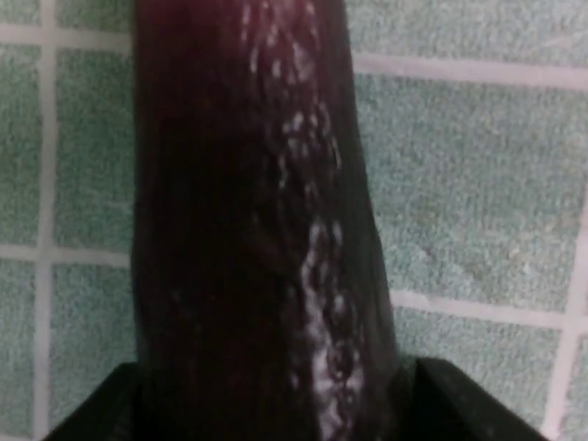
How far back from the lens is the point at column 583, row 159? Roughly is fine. approximately 0.11 m
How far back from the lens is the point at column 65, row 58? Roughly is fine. approximately 0.12 m
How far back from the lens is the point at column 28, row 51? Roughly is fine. approximately 0.12 m
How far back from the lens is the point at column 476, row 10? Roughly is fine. approximately 0.11 m
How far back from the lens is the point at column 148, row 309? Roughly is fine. approximately 0.09 m
